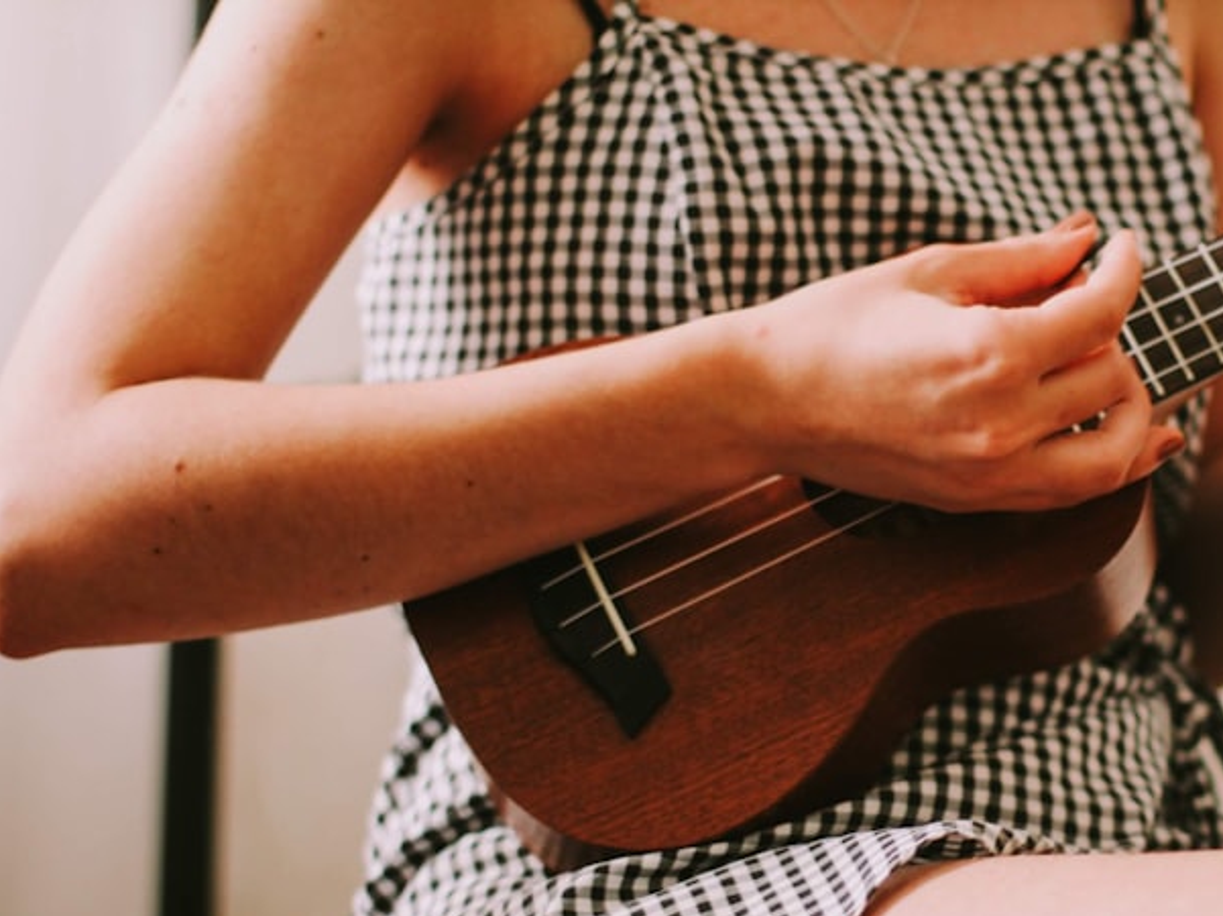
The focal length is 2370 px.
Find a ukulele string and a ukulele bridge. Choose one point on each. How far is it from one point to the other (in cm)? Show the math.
Ukulele string: pixel (1199, 322), depth ≈ 79.0 cm
Ukulele bridge: pixel (597, 636), depth ≈ 73.4 cm
Gap in the image plane ≈ 22.1 cm
Depth gap = 79.0 - 73.4 = 5.6 cm
Total distance = sqrt(gap in the image plane^2 + depth gap^2) = sqrt(22.1^2 + 5.6^2) = 22.8 cm
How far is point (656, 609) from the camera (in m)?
0.741
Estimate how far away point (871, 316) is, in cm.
70.0
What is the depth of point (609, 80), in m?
0.777
